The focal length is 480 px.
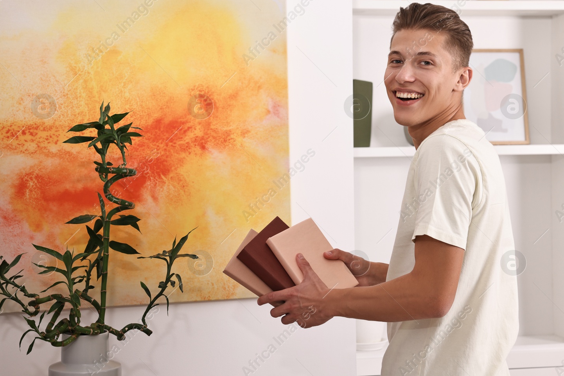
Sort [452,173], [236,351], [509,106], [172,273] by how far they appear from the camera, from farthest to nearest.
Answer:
[509,106] → [236,351] → [172,273] → [452,173]

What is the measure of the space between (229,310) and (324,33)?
104 centimetres

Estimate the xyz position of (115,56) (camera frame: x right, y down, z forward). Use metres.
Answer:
(-0.56, -0.44, 1.60)

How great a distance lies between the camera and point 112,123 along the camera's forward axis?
1.33 m

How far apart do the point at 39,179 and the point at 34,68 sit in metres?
0.36

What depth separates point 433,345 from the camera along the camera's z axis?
0.92 meters

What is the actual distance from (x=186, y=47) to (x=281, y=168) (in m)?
0.52

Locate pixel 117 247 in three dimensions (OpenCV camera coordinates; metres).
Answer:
(-0.49, 0.18, 1.42)

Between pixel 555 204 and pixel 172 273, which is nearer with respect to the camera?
pixel 172 273

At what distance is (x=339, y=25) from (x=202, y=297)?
1.08m

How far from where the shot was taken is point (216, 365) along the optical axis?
1.68 metres

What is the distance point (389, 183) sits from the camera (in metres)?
2.06

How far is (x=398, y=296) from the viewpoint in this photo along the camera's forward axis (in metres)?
0.86

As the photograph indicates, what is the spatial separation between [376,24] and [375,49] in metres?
0.11

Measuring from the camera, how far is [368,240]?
204 centimetres

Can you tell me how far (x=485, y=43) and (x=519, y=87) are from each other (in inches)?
9.5

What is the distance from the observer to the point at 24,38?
1.55 m

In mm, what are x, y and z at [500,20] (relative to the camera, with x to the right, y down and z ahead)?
(941, -725, 2072)

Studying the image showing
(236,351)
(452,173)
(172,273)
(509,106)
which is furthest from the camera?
(509,106)

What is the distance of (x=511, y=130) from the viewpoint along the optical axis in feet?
6.70

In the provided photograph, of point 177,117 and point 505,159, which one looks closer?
point 177,117

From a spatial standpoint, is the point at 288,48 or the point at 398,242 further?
the point at 288,48

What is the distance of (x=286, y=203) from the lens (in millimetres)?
1694
